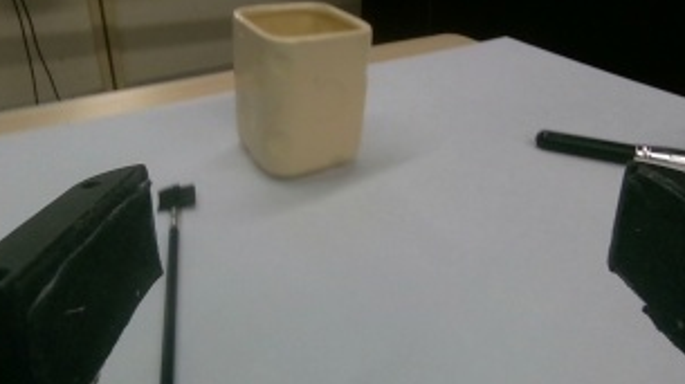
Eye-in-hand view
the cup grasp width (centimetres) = 9.4
